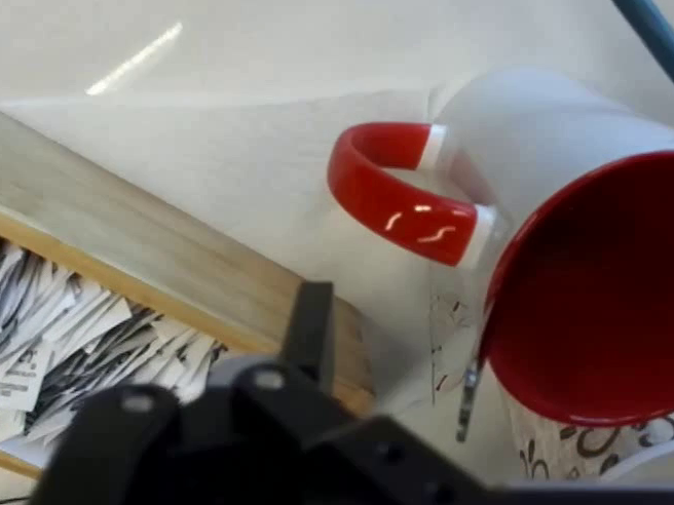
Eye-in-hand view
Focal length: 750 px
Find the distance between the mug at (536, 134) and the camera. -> 214 millimeters
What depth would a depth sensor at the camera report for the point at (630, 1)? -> 206 millimeters
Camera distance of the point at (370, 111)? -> 286 millimeters
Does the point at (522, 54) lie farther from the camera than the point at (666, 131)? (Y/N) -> Y
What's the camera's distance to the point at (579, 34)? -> 279 millimeters
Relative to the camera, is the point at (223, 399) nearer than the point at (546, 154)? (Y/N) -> Y
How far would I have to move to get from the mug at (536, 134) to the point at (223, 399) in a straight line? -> 132 millimeters
